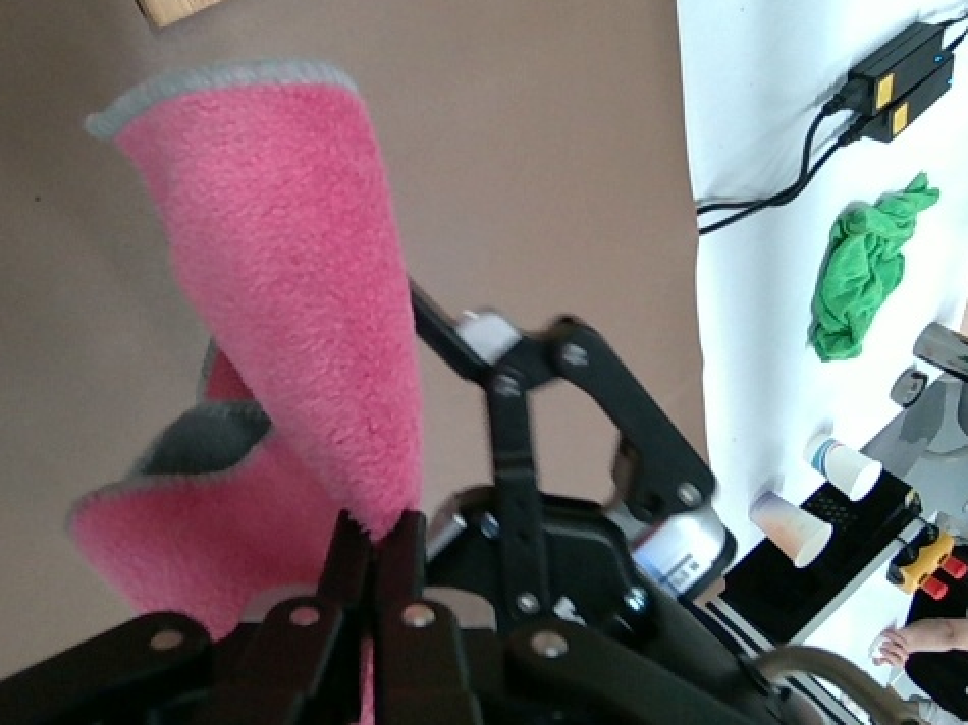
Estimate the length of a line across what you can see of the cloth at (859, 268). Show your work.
Physical size ≈ 21.2 cm
Edge pixels: (821, 356), (892, 194)
Size in the image = √((892 - 821)² + (356 - 194)²) = 177 px
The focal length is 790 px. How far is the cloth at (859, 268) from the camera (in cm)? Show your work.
Distance from the camera = focal length × physical size / size in the image = 790 × 21.2 / 177 = 94.6 cm
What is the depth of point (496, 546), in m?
0.252
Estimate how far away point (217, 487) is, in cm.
17.6
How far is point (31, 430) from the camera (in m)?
0.444
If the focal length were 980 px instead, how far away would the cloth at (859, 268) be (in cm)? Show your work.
Distance from the camera = focal length × physical size / size in the image = 980 × 21.2 / 177 = 117.4 cm
